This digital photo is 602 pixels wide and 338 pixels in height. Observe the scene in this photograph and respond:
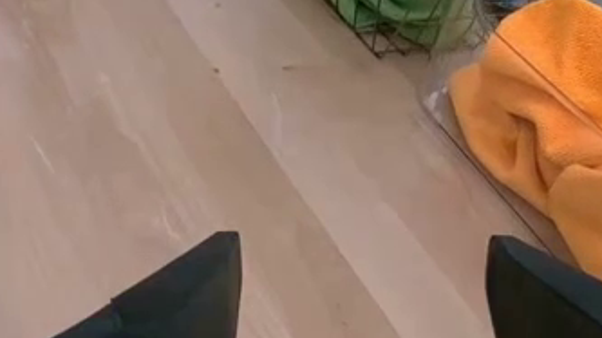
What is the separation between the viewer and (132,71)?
0.37 metres

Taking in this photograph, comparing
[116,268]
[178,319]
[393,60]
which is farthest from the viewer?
[393,60]

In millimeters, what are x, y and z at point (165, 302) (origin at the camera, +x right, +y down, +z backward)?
(-17, 17, -75)

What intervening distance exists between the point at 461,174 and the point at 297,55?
0.478 feet

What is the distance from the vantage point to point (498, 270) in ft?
0.33

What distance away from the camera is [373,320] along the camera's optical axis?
279 millimetres

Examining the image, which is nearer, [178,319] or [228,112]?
[178,319]

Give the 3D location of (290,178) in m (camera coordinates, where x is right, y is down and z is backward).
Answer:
(-0.006, 0.005, -0.334)

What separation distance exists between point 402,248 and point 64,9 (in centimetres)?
27.3

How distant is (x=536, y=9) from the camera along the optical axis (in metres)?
0.37

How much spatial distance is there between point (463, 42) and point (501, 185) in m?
0.10

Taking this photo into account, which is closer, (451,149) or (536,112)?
(536,112)

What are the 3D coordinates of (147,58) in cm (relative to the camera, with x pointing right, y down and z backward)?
(-9.9, -7.1, -37.9)

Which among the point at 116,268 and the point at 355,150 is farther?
the point at 355,150

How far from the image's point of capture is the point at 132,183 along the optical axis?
0.994ft

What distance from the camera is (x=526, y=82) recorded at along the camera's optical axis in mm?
345

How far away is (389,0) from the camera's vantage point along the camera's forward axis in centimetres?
44.6

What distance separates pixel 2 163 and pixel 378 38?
0.29 meters

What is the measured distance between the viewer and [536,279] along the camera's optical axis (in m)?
0.09

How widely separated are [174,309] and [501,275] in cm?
5.6

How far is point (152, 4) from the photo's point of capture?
42.5 centimetres

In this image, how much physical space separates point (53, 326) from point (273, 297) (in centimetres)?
9.5

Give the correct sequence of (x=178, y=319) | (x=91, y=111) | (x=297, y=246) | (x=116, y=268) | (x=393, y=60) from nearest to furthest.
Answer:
(x=178, y=319), (x=116, y=268), (x=297, y=246), (x=91, y=111), (x=393, y=60)
